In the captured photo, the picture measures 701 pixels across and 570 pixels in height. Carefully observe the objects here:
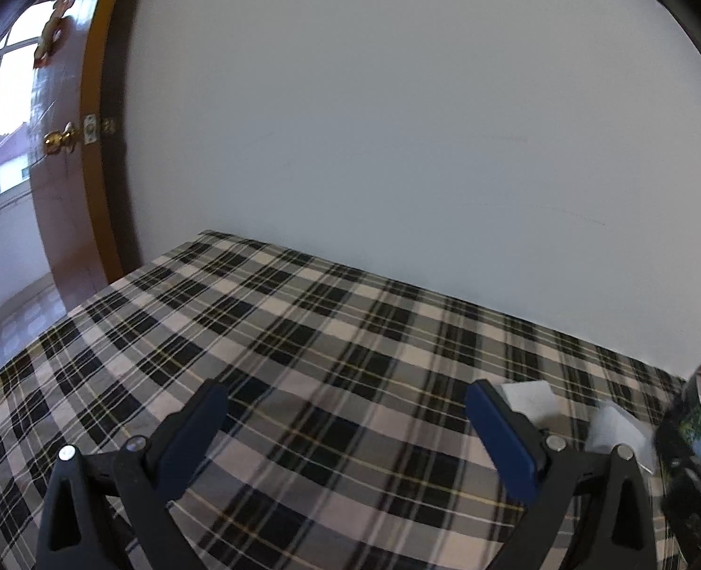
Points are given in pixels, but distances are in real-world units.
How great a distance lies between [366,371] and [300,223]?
0.732 feet

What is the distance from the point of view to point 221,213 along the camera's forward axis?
0.408 metres

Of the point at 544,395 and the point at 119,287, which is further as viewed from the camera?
the point at 119,287

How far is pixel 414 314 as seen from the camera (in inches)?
10.97

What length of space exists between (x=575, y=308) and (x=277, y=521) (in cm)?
35.1

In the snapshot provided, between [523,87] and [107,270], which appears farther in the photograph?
[107,270]

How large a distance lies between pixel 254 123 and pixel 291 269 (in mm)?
204

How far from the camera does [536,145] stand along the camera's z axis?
0.708ft

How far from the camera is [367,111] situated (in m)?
0.269

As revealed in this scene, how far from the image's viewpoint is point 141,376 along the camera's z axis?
0.560ft

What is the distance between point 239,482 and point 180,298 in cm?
20.2

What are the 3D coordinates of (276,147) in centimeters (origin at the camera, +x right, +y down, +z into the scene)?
(-9.2, -17.5, 32.7)

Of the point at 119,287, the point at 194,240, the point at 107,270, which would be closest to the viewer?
the point at 119,287

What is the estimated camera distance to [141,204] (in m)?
0.490

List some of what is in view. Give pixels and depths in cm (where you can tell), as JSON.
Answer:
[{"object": "clear flat case", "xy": [620, 433]}, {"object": "plaid table", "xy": [307, 355], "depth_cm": 21.7}, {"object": "white block", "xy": [531, 400], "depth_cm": 16.5}, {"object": "round tin", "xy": [698, 416]}, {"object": "wooden door", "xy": [62, 204]}]

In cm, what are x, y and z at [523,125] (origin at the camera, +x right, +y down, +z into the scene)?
(16.9, -15.8, 21.3)

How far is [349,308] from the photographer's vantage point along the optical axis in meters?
0.276

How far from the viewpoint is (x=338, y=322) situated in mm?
257
